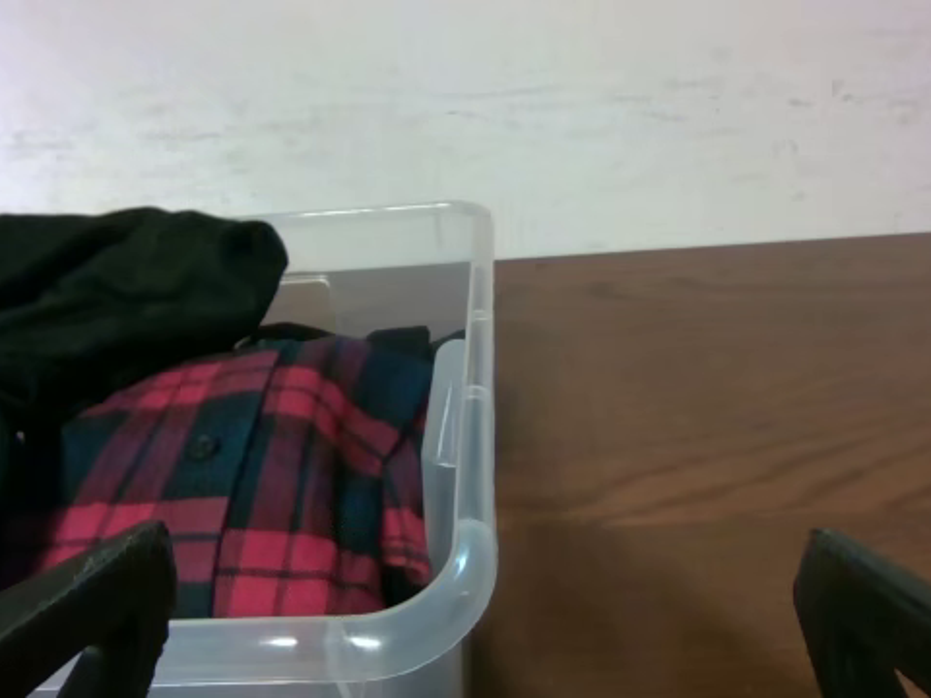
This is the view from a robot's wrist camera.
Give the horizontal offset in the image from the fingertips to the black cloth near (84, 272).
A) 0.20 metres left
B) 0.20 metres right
A

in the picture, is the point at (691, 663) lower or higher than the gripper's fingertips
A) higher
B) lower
B

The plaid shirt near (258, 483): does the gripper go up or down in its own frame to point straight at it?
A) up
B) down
B

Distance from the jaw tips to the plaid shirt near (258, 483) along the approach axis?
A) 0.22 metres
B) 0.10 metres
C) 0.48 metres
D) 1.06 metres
B

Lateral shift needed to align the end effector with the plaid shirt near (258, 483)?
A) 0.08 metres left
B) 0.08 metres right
A

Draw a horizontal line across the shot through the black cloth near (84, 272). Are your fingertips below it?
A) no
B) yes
B

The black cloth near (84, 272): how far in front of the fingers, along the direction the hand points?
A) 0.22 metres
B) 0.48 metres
A

